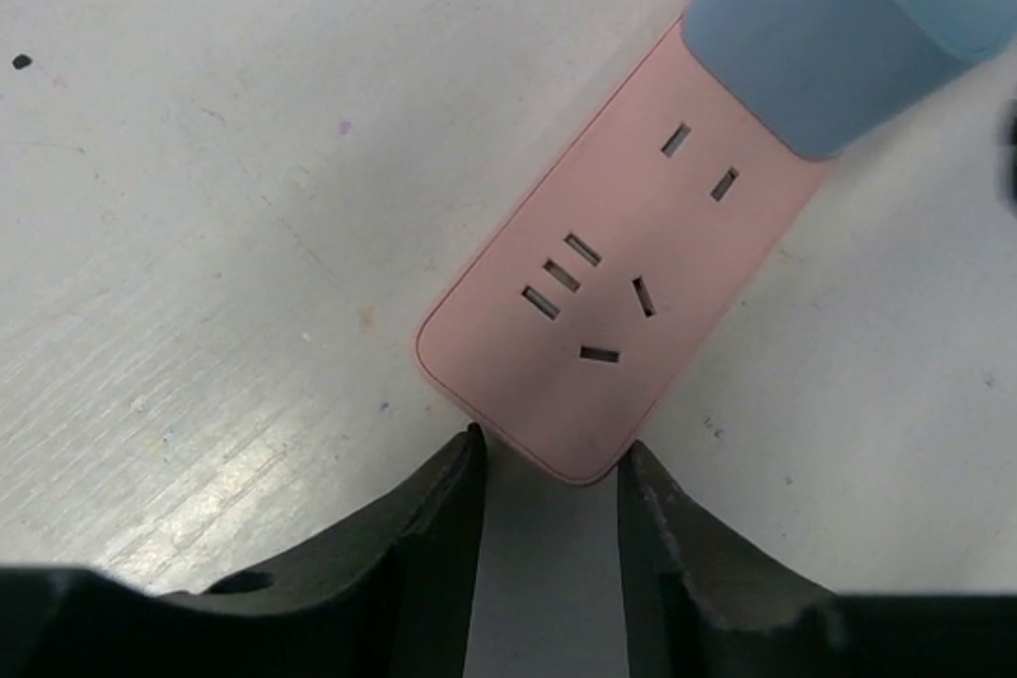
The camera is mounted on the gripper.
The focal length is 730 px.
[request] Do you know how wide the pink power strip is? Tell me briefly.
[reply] Close to 4.2 cm.
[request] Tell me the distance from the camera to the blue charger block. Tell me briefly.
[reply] Approximately 11.4 cm.
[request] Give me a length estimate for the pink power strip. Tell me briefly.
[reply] Probably 7.8 cm.
